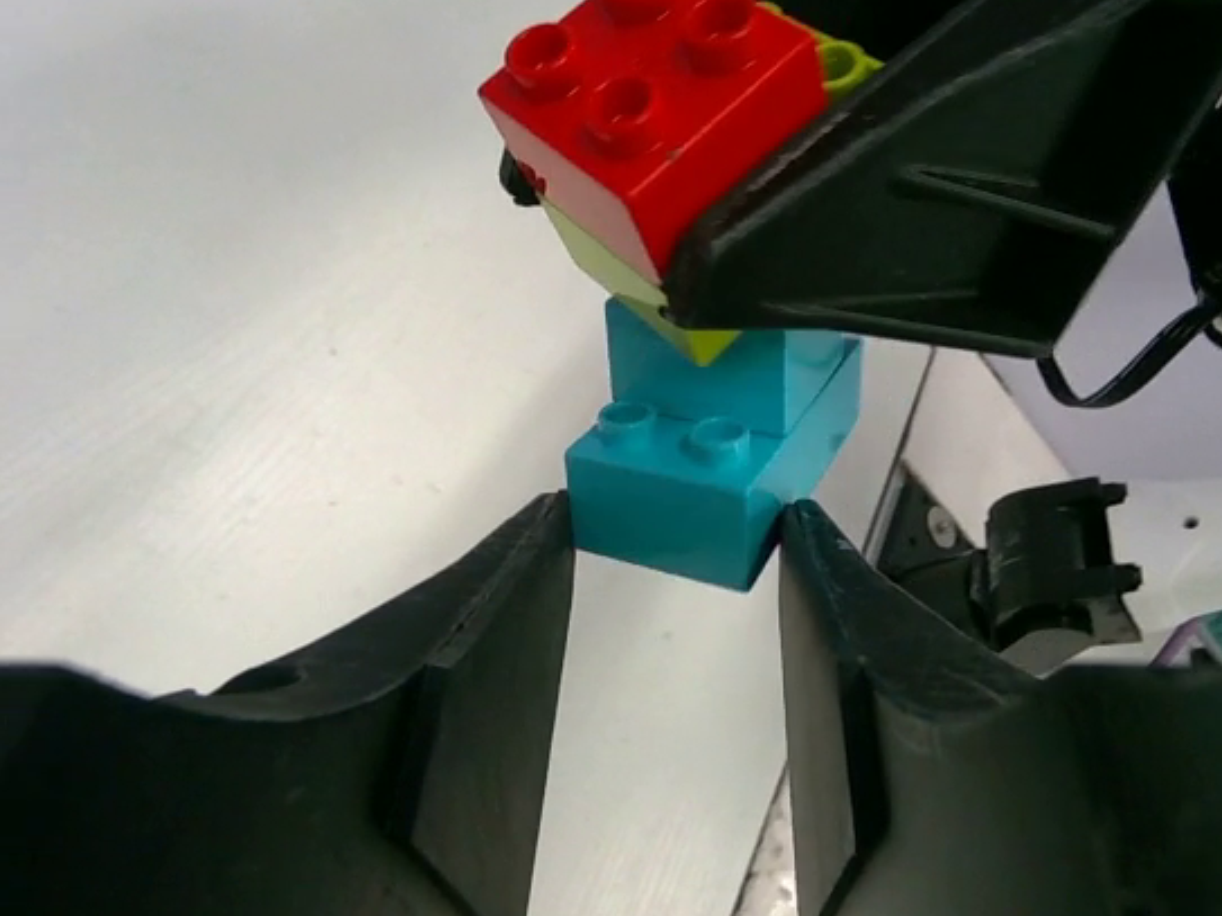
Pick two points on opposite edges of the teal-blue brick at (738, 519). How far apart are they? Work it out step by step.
Physical span ≈ 2.7 cm
Opposite edges: (711, 413), (754, 579)
Span in the image = √((754 - 711)² + (579 - 413)²) = 171 px
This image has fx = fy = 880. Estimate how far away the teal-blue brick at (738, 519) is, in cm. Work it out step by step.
Depth = focal length · physical span / span in the image = 880 · 2.7 / 171 = 13.9 cm
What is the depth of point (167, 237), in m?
0.320
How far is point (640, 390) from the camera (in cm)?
14.9
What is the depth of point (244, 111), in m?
0.360
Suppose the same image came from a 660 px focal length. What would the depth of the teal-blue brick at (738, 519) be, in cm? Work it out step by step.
Depth = focal length · physical span / span in the image = 660 · 2.7 / 171 = 10.4 cm
